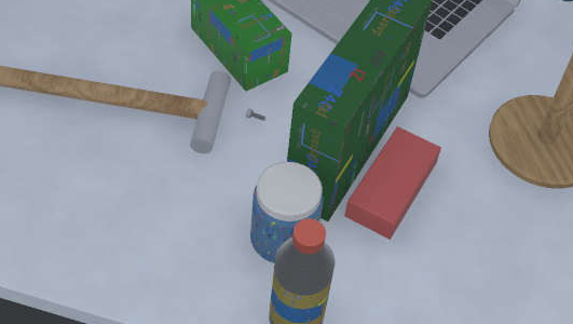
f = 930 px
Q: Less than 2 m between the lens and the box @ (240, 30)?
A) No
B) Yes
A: B)
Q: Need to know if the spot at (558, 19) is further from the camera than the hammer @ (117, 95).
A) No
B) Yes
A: B)
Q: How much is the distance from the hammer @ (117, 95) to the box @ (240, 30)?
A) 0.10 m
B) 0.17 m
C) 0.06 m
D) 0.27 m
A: B)
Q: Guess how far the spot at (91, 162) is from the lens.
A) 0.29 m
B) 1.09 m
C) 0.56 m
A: B)
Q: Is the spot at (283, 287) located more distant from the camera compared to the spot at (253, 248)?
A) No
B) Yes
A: A)
